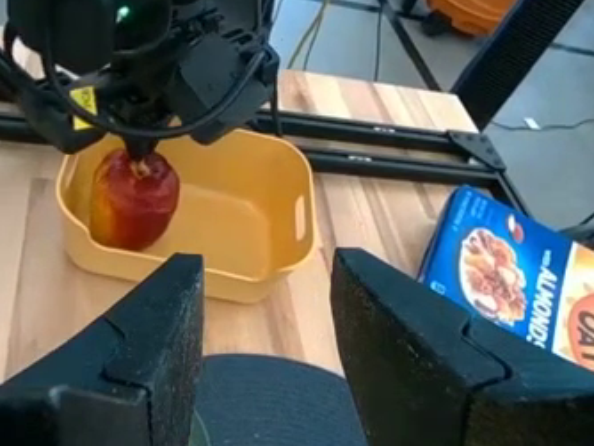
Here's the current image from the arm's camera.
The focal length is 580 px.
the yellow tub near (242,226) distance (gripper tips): 17.1 in.
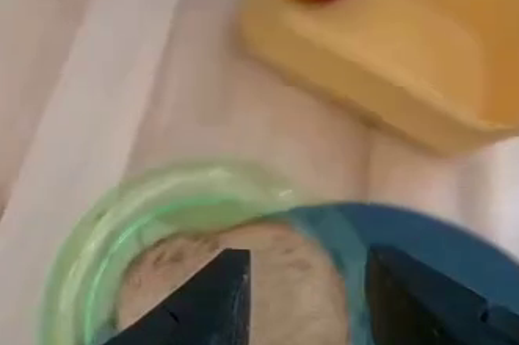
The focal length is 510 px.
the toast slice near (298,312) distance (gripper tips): 5.5 in.
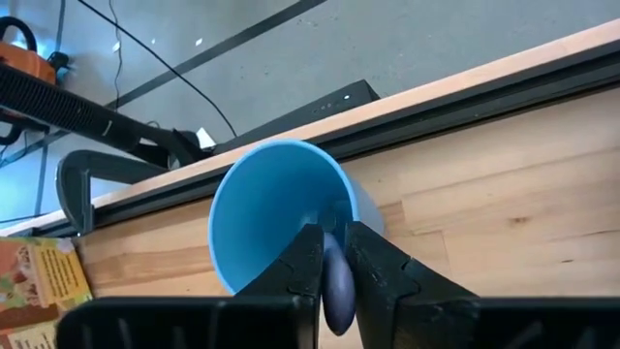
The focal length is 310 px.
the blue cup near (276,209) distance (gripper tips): 3.3 in.
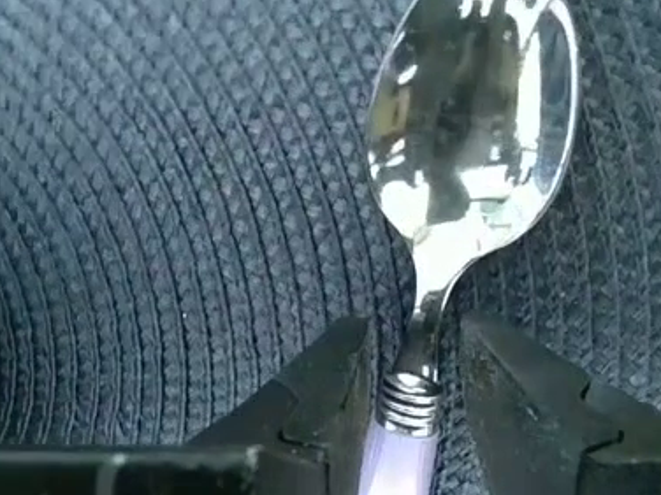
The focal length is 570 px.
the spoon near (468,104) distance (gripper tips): 1.7 in.
